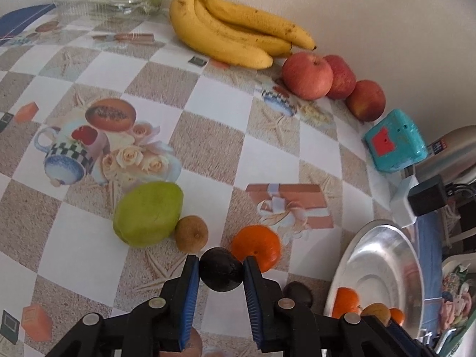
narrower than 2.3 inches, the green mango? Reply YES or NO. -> YES
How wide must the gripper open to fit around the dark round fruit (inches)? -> 1.1
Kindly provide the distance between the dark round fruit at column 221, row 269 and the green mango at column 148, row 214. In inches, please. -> 2.1
